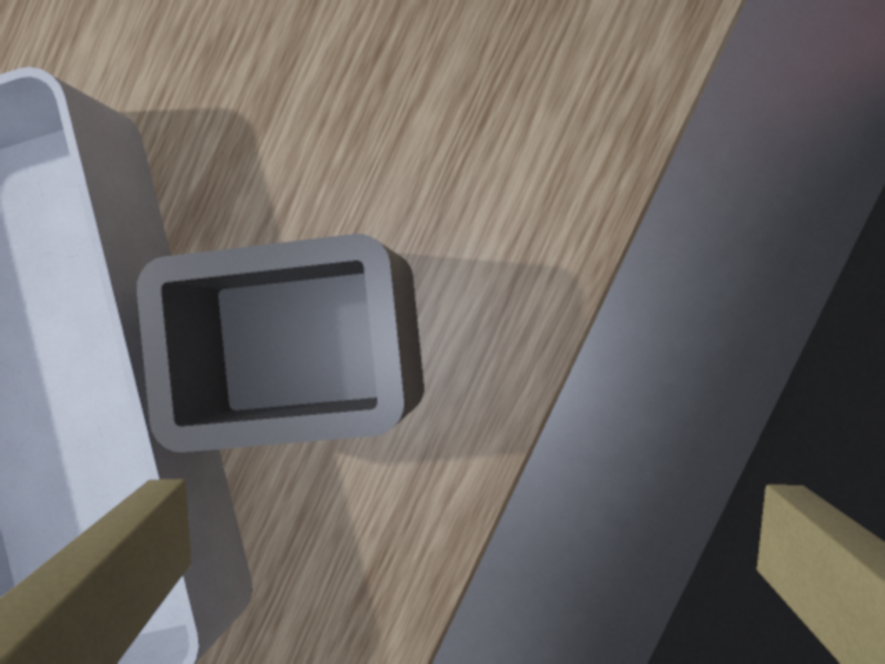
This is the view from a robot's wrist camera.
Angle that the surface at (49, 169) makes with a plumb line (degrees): 90 deg
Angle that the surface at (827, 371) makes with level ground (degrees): 90 deg
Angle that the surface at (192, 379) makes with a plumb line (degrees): 0 deg
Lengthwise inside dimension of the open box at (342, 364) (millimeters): 66 mm
